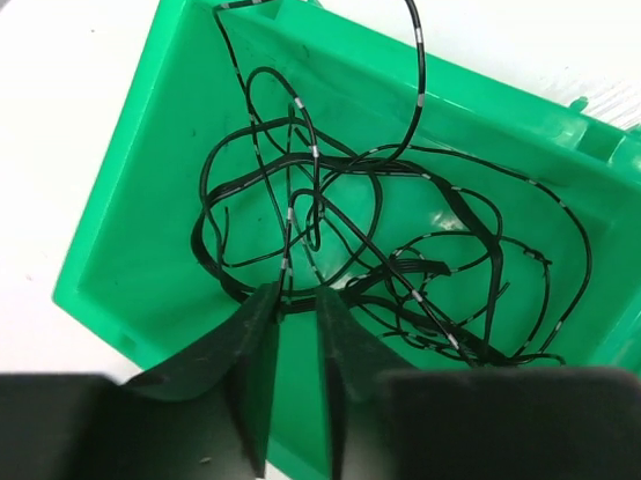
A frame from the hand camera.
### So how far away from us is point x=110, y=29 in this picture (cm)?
22.9cm

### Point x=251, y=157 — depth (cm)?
18.2cm

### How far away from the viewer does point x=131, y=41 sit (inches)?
8.9in

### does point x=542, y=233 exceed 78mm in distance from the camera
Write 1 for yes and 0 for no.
1

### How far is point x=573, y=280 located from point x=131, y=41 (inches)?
9.0in

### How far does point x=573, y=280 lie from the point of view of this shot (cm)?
16.4cm

